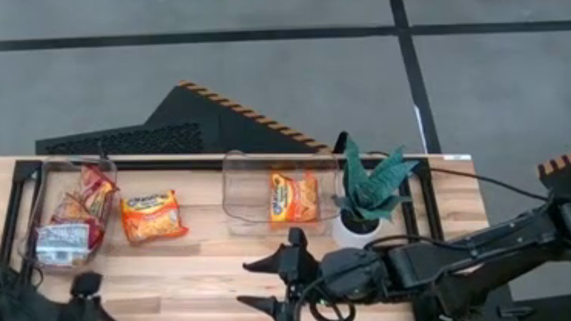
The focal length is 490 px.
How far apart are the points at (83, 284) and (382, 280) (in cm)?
46.8
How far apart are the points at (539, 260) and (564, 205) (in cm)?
8.9
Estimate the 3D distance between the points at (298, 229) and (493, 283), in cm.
35.1
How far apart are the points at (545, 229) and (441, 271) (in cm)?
14.2
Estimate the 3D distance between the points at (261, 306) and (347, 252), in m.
0.17
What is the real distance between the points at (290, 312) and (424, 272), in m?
0.19
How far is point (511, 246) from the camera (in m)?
0.66
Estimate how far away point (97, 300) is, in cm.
81.9
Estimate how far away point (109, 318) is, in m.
0.83
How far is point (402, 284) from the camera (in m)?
0.68
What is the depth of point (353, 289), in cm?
64.0
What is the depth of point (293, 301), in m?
0.74
